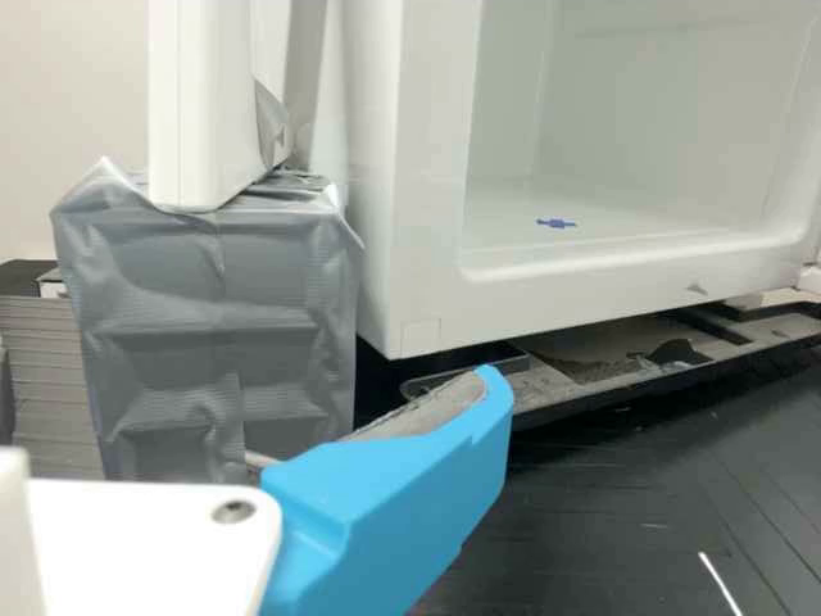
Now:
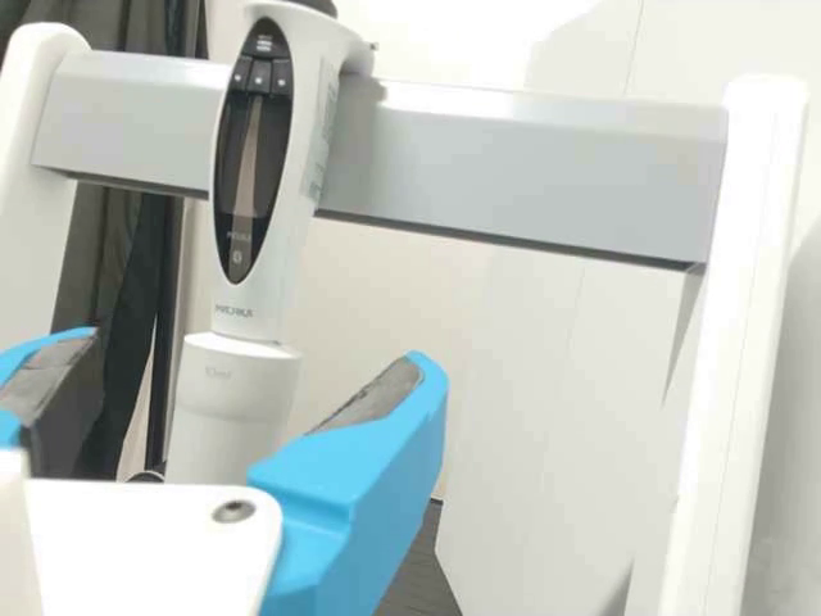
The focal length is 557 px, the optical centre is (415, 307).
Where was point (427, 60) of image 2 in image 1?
out of view
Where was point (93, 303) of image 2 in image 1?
out of view
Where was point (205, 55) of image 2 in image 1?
out of view
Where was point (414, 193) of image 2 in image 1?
out of view
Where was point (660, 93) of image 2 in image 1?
out of view
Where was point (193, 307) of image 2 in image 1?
out of view
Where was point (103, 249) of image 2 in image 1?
out of view
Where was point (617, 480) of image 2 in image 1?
out of view
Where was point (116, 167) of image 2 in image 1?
out of view
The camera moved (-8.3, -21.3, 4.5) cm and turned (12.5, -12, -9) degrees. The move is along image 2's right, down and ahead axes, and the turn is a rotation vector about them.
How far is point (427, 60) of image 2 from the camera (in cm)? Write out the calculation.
Same point in image 1: out of view, so can't triangulate
Estimated depth ≈ 97.1 cm
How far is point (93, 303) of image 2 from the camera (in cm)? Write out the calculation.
Same point in image 1: out of view, so can't triangulate
Estimated depth ≈ 109.6 cm
